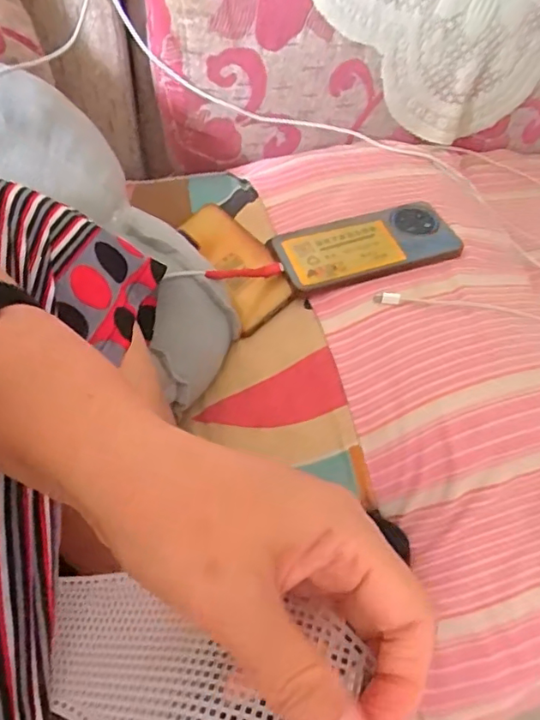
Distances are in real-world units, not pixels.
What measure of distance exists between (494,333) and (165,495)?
37.1 centimetres

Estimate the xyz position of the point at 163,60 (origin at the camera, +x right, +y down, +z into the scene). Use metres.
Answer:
(-0.114, -0.320, 0.593)

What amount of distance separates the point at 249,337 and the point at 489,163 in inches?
17.64

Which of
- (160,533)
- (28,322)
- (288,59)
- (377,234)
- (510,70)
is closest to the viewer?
(160,533)

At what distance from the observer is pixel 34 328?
0.223 meters

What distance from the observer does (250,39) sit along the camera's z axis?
0.581m

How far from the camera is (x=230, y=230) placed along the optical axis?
1.851ft

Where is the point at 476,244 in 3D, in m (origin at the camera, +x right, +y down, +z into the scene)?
(0.198, -0.111, 0.534)

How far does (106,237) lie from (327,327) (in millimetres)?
191

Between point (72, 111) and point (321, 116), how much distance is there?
0.964 ft

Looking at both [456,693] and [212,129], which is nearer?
[456,693]

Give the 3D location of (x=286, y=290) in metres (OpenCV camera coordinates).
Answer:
(0.016, -0.065, 0.519)

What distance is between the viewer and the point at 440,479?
0.441m

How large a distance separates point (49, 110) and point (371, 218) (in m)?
0.302

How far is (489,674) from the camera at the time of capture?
1.347 feet

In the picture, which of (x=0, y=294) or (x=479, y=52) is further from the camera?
(x=479, y=52)

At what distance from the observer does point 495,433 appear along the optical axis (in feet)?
1.427

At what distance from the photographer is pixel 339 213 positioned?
546mm

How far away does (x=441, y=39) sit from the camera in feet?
2.051

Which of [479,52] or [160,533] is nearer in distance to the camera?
[160,533]

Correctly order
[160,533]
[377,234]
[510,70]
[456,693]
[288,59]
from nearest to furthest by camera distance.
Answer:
1. [160,533]
2. [456,693]
3. [377,234]
4. [288,59]
5. [510,70]

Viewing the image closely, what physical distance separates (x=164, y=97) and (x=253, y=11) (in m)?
0.131

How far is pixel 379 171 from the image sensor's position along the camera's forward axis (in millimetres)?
604
